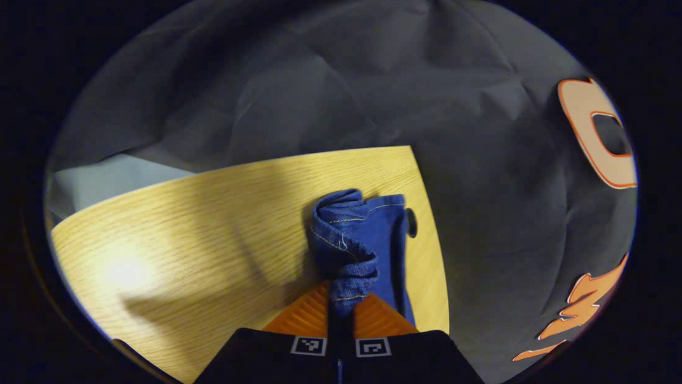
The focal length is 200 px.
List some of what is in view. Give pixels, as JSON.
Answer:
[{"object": "table", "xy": [194, 235]}, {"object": "jeans", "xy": [357, 239]}]

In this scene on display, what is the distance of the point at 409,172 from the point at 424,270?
0.764 feet

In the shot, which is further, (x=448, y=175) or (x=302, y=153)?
(x=302, y=153)

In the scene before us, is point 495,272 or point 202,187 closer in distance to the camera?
point 202,187

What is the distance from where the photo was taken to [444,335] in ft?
0.18

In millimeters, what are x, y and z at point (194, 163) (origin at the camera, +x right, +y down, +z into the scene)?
(-585, -139, 625)

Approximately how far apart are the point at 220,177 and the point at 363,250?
111mm

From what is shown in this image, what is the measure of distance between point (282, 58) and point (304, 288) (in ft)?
1.56

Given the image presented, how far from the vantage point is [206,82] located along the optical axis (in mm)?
329

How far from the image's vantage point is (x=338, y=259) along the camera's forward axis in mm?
139

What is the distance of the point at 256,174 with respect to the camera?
12.9 cm

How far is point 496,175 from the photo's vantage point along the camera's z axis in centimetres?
32.9

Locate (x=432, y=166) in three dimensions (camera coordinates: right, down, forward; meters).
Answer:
(0.217, -0.071, 0.432)

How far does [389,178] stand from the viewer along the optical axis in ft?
1.01

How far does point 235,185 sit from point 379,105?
0.39m

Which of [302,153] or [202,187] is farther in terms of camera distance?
[302,153]

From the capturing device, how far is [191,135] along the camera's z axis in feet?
1.63

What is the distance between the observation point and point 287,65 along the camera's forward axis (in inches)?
13.56
